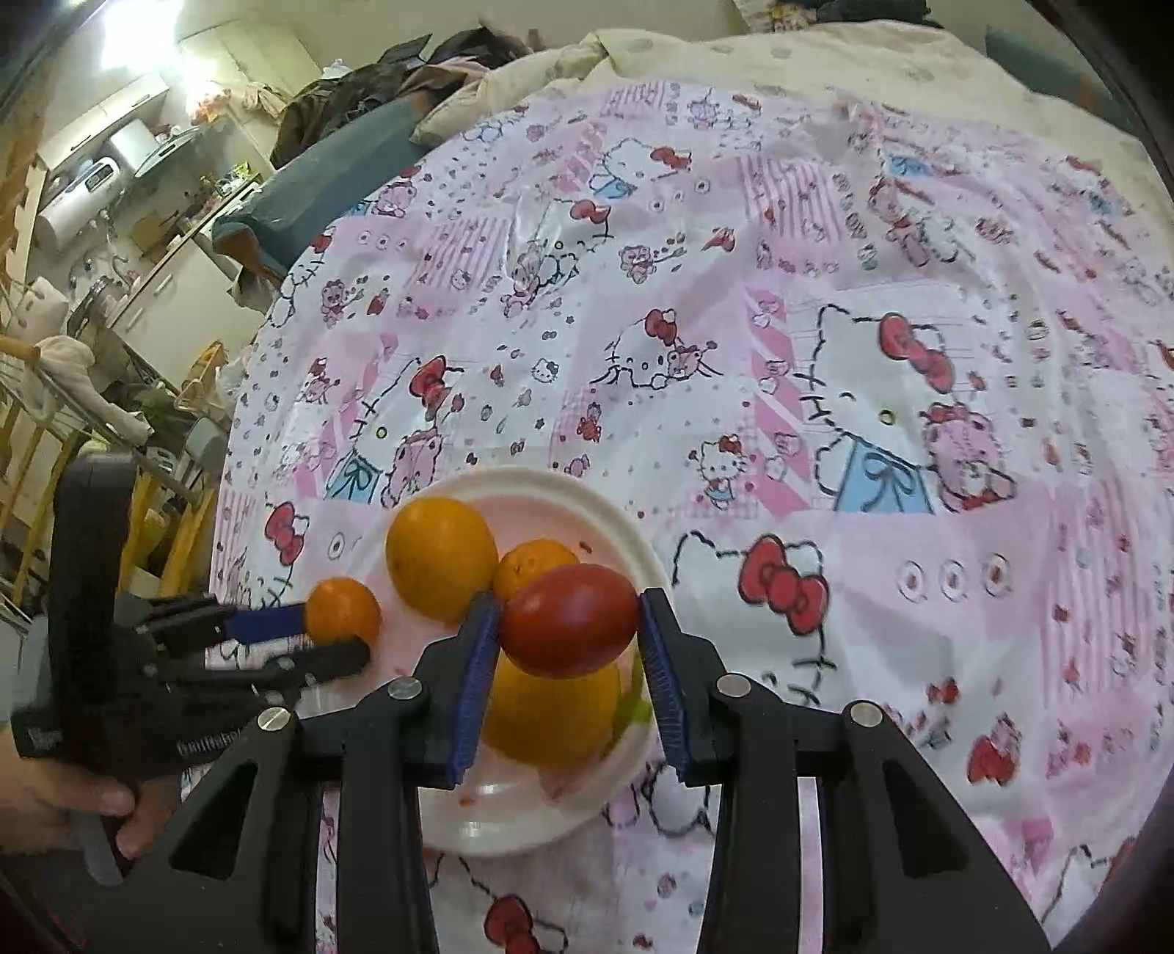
Edge to edge, how wide is the small red tomato? [inches] Leave out the unit.

1.5

Which is the closer of the two, the small red tomato or the small orange located at (340, 607)?

small red tomato

Depth reading at the white plate? [inches] Leave out the unit.

6.4

